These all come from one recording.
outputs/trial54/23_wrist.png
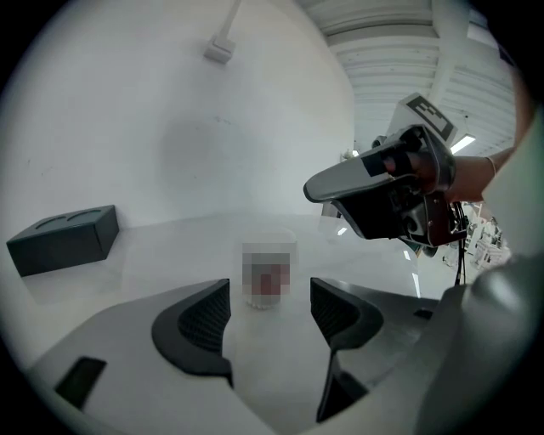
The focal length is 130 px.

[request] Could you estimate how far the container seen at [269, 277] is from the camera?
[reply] 0.109 metres
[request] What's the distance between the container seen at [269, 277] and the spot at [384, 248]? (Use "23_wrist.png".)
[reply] 0.357 metres
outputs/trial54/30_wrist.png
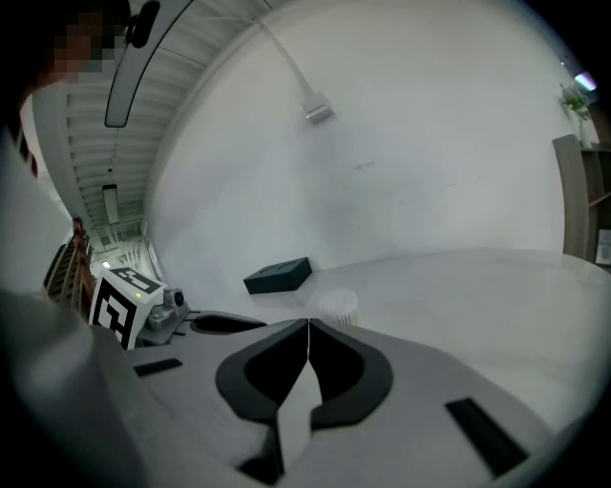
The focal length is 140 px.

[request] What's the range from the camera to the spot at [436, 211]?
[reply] 0.341 metres
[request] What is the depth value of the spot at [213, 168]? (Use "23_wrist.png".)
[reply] 0.360 metres
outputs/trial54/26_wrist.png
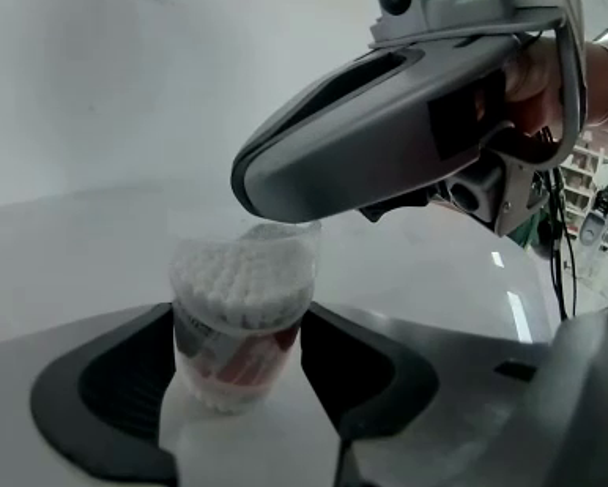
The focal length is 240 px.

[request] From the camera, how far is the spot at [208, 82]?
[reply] 0.336 metres
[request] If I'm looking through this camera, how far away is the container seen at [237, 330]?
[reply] 0.074 metres
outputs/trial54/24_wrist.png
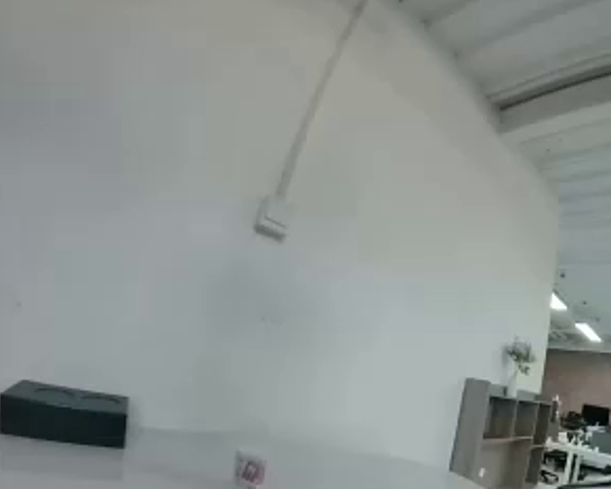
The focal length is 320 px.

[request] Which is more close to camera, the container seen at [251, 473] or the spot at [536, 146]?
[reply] the container seen at [251, 473]
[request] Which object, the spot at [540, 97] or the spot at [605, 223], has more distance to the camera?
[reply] the spot at [605, 223]
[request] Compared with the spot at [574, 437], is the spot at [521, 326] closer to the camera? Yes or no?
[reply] yes
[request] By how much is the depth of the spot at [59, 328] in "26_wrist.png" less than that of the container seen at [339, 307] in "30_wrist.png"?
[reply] 0.087 metres
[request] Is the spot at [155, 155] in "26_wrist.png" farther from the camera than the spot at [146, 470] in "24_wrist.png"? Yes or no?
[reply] no
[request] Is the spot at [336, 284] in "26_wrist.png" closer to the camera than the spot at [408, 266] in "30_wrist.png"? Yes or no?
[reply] yes
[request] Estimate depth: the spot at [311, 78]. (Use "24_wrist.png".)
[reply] 1.053 metres
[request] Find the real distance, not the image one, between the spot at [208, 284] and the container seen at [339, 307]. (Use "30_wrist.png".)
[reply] 1.182 metres
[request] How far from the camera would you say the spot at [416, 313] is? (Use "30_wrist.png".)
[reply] 0.196 metres
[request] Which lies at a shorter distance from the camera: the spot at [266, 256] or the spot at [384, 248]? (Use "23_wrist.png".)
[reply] the spot at [266, 256]
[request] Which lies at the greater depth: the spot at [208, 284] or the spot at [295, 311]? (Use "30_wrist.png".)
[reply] the spot at [208, 284]
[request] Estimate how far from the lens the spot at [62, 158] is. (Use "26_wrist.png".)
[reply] 0.193 metres
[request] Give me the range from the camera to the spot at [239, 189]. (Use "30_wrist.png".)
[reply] 0.615 metres
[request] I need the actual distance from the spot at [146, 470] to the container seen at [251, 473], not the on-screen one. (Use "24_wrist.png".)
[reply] 0.192 metres
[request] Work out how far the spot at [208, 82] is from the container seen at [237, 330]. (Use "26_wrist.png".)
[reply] 0.432 metres
